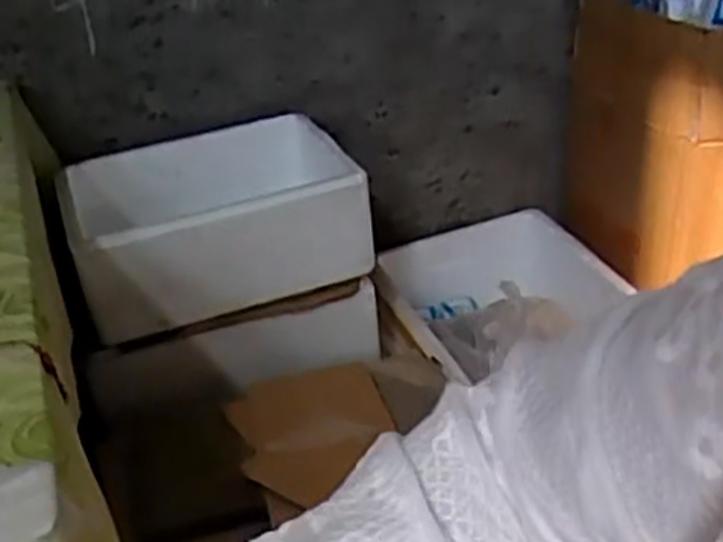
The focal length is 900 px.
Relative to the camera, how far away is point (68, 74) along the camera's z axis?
1.216 m

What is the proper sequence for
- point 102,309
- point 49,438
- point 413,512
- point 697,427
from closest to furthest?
1. point 697,427
2. point 413,512
3. point 49,438
4. point 102,309

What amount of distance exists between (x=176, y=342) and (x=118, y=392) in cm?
9.6

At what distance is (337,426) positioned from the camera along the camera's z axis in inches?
39.61

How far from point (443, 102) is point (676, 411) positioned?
1304 mm

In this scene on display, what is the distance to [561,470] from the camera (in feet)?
1.013

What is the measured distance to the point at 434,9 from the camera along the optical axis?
147.8 centimetres

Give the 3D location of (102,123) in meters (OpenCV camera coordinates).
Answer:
(-0.368, -0.210, 1.269)

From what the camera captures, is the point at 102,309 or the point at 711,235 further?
the point at 711,235

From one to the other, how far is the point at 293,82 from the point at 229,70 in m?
0.105

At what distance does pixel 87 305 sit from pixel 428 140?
704 millimetres

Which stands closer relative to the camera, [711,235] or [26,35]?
[26,35]

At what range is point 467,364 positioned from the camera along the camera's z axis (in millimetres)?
1399

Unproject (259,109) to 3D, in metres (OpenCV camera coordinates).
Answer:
(-0.155, -0.247, 1.371)

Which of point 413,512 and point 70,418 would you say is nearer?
point 413,512

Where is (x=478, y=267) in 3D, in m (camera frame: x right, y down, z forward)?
(0.208, -0.007, 1.608)

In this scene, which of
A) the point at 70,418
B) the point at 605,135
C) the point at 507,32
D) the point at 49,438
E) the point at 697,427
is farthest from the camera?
the point at 507,32

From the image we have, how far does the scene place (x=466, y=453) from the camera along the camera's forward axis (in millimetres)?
341

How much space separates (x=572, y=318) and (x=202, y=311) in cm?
55.4

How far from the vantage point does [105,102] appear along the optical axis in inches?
49.55

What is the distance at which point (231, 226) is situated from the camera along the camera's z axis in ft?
3.631

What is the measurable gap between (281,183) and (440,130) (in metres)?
0.342

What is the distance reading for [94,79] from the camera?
1.235 metres
